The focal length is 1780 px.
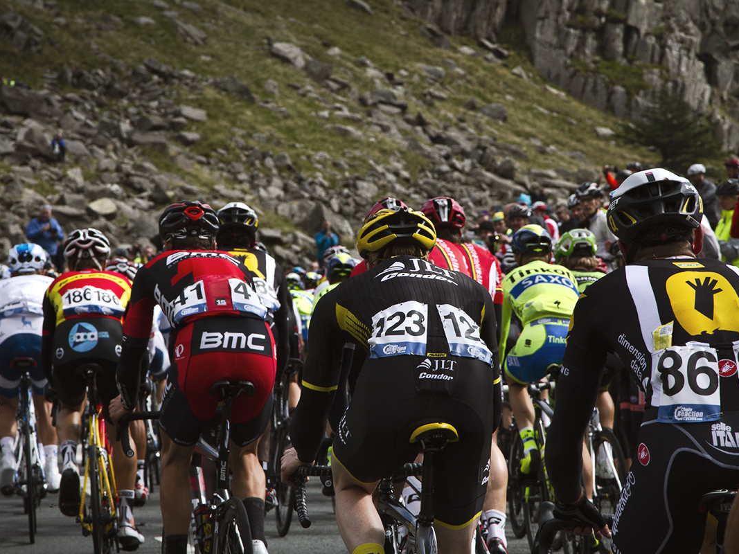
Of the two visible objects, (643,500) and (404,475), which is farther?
(404,475)

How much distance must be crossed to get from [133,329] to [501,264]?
13.5m

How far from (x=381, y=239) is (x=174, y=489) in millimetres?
2287

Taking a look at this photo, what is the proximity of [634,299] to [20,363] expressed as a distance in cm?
1097

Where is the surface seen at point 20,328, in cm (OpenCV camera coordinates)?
(-306, 45, 1565)

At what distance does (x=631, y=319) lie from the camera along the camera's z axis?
18.1 feet

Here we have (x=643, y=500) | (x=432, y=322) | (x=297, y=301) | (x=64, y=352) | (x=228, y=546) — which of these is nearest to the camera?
(x=643, y=500)

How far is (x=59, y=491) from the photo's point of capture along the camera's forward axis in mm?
13157

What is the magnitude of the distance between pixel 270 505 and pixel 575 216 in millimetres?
12100

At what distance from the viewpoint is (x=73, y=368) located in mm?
12969

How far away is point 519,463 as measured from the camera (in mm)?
14211

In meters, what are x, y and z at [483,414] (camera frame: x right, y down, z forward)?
(0.44, 0.53, 6.91)

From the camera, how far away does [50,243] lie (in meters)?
44.3

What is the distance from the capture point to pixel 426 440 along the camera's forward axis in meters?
6.62

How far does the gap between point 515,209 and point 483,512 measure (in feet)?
37.7

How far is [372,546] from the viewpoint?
677 centimetres

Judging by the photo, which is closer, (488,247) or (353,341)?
(353,341)

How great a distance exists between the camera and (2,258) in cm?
6825

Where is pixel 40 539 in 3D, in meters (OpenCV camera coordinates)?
(-2.74, 2.19, 14.87)

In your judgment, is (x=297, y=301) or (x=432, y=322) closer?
(x=432, y=322)

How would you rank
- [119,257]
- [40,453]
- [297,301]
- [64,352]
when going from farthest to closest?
[119,257]
[297,301]
[40,453]
[64,352]

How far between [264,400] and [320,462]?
12.1ft

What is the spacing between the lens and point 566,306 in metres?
12.8
